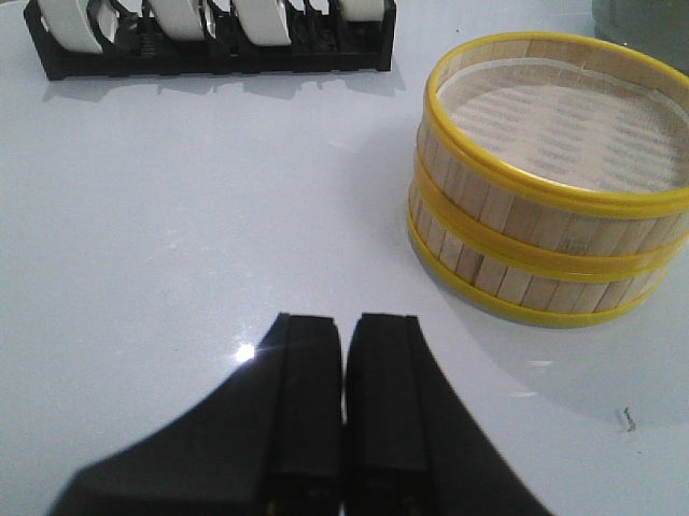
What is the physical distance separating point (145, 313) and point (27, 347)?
7.9cm

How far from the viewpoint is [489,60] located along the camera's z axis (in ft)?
1.50

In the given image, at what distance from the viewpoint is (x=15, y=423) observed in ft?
1.09

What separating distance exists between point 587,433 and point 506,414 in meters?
0.05

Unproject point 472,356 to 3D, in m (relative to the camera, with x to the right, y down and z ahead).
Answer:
(0.092, 0.088, 0.382)

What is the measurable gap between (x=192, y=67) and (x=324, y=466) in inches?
24.56

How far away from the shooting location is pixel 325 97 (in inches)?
24.20

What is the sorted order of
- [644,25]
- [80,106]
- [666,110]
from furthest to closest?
[644,25]
[80,106]
[666,110]

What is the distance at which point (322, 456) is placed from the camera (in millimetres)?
74

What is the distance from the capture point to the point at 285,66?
25.11 inches

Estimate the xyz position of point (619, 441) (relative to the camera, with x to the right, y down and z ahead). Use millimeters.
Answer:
(176, 133, 342)

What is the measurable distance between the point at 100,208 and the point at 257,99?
22.2cm

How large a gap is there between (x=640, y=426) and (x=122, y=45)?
62.9cm

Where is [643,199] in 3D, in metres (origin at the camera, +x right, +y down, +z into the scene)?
(0.176, -0.021, 0.315)

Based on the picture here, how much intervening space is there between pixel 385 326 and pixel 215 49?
0.58 m

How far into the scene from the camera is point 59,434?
32.9 centimetres

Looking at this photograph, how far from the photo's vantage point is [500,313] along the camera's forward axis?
0.41 meters

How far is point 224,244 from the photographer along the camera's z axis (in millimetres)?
445

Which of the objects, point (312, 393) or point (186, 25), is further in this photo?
point (186, 25)

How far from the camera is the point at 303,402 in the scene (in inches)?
3.33

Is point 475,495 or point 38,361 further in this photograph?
point 38,361

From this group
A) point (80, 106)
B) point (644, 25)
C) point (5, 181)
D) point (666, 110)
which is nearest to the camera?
point (666, 110)

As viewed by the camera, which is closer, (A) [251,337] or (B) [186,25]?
(A) [251,337]
